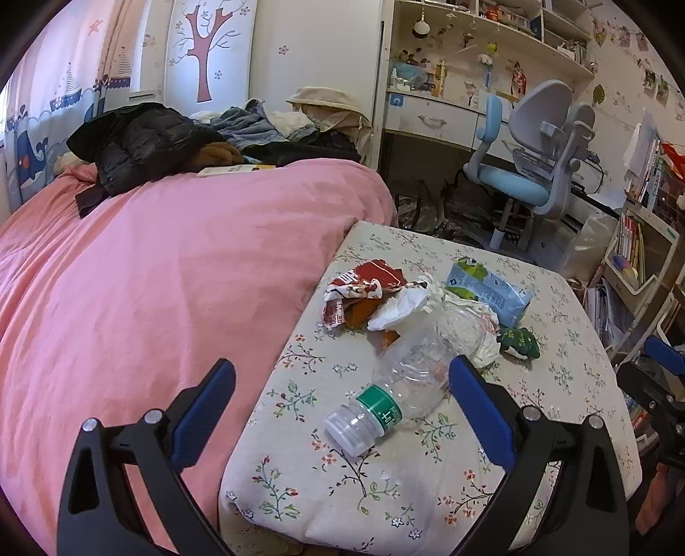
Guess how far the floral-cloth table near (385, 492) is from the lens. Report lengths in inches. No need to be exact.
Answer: around 6 in
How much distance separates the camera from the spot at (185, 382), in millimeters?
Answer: around 182 mm
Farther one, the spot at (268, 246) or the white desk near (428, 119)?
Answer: the white desk near (428, 119)
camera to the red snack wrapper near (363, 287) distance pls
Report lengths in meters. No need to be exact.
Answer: around 0.26 m
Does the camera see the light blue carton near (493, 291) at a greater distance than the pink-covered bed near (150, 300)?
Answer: yes
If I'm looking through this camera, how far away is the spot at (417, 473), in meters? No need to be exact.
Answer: around 0.17 m
